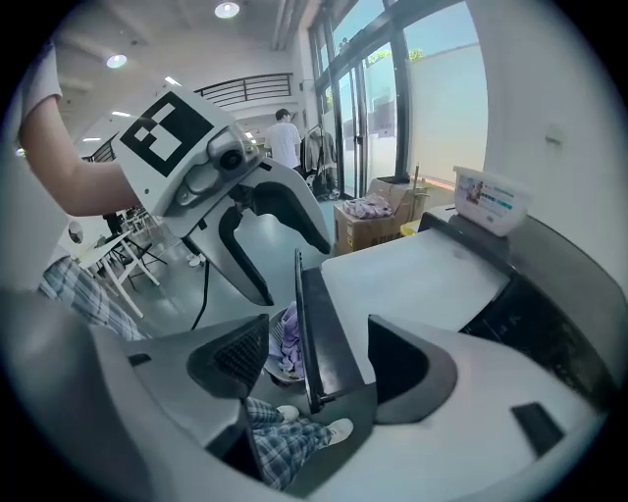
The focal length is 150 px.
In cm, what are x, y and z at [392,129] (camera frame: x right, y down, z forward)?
(87.6, -134.5, 134.6)

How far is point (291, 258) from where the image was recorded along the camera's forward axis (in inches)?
62.38

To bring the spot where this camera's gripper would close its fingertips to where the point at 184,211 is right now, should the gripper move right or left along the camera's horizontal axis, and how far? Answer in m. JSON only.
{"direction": "left", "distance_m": 0.100}

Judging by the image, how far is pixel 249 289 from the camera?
116 millimetres

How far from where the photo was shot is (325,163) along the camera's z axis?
276.3cm

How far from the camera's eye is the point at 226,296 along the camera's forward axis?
1202 mm

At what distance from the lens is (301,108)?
298.1 cm

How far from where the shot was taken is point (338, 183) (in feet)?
9.797

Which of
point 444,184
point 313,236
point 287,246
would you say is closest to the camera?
point 313,236

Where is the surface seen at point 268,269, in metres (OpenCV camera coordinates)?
(-0.507, 0.242, 1.481)

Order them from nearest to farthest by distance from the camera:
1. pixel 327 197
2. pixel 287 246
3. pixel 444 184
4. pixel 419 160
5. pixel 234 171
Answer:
1. pixel 234 171
2. pixel 444 184
3. pixel 419 160
4. pixel 287 246
5. pixel 327 197

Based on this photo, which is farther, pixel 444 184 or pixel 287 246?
pixel 287 246

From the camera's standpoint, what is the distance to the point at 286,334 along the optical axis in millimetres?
736

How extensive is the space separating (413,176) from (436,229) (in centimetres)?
152.4

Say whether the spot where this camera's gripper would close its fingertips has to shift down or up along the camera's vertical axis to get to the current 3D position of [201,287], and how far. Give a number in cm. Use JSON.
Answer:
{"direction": "down", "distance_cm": 36.9}

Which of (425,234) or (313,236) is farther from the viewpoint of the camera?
(425,234)

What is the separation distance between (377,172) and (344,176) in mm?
1015

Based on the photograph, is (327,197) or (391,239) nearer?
(391,239)

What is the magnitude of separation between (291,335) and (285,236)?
4.557 feet

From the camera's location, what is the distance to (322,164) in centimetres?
275.6

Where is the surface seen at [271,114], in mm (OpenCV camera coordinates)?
(-1292, -3705, 3251)

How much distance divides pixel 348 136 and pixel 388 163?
42.29 inches

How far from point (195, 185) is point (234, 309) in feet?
4.299

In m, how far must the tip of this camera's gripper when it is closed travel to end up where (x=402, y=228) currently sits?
0.884

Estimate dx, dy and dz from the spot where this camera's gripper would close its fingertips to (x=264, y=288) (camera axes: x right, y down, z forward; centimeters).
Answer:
(-3.8, -1.6, 1.4)

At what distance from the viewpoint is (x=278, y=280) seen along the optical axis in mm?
1347

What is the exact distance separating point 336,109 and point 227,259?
3276mm
